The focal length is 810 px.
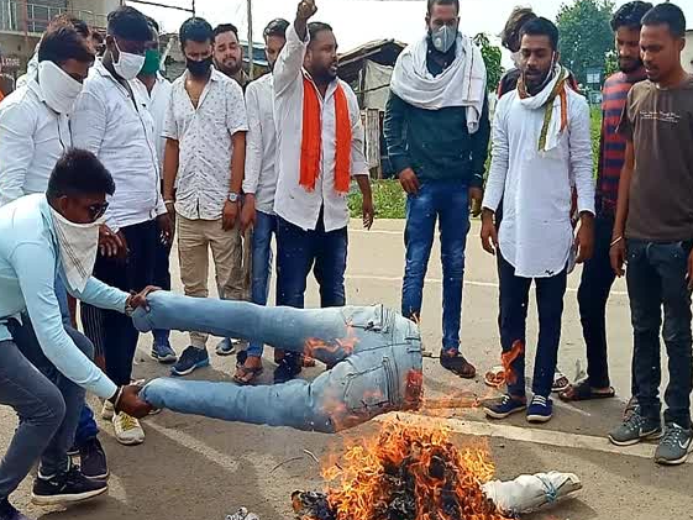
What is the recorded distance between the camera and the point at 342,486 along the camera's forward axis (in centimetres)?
363

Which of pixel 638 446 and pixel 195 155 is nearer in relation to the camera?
pixel 638 446

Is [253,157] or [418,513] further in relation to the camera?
[253,157]

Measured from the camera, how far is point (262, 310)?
336 centimetres

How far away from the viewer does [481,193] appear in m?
5.36

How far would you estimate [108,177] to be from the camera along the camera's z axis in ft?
10.6

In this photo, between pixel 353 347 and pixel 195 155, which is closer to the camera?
pixel 353 347

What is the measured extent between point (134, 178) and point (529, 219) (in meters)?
2.24

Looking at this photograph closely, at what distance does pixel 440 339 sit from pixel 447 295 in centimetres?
85

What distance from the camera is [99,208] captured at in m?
3.27

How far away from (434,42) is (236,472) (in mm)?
3018

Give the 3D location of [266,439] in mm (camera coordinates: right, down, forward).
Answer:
(-438, 975, 4463)

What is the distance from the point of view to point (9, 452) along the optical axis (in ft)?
11.4

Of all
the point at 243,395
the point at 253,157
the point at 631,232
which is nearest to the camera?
the point at 243,395

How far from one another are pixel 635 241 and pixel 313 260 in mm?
2041

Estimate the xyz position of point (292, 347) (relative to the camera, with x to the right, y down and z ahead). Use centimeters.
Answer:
(-22, 36, 336)

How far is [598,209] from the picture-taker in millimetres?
4761

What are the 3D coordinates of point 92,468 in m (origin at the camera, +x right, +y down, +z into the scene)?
(-1.23, 1.01, 3.95)

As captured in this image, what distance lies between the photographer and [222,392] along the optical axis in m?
3.19

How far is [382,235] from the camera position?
35.7ft

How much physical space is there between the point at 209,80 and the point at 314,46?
0.78 metres

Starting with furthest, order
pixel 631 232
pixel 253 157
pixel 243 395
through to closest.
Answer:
pixel 253 157 → pixel 631 232 → pixel 243 395

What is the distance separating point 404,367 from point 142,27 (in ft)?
8.59
